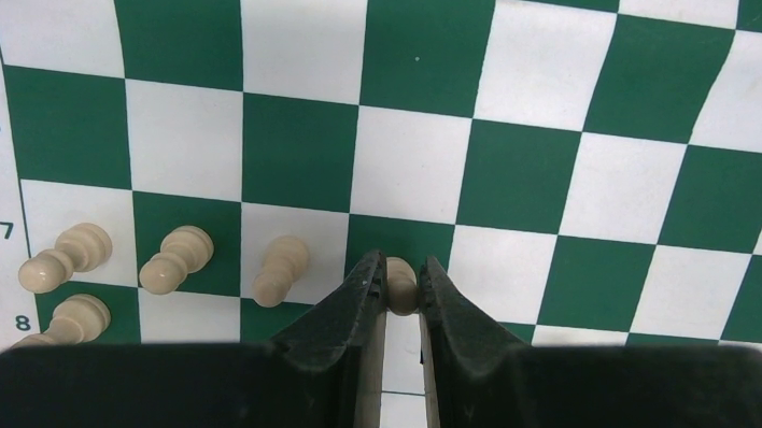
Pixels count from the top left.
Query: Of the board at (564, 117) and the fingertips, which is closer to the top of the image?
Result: the board at (564, 117)
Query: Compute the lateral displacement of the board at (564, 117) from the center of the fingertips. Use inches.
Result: 2.1 in right
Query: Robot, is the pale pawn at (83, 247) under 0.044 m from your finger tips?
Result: no
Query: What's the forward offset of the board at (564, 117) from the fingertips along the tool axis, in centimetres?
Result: around 3.8 cm
